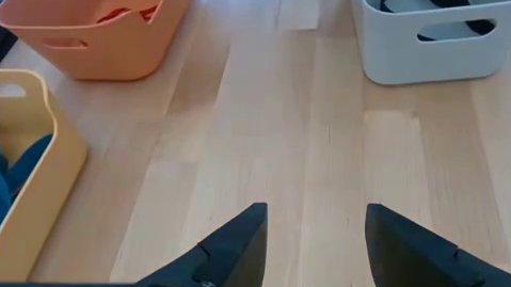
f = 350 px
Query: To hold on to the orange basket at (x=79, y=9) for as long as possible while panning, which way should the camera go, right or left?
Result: left
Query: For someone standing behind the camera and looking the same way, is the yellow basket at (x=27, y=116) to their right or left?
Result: left
